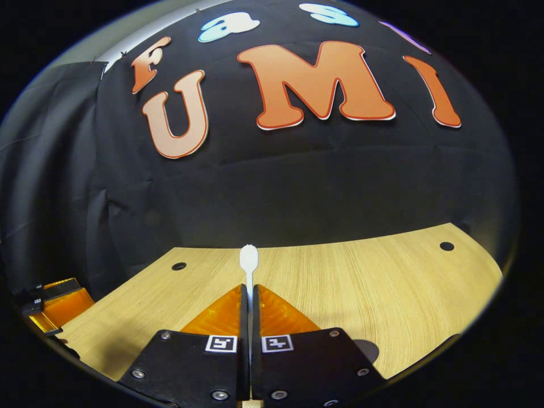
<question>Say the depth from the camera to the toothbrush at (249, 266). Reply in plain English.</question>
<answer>The toothbrush at (249, 266) has a depth from the camera of 5.3 inches.</answer>
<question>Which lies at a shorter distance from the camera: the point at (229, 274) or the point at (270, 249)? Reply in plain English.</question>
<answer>Measured from the camera, the closer of the point at (229, 274) and the point at (270, 249) is the point at (229, 274).</answer>
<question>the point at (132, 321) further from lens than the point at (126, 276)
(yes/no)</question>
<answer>No</answer>
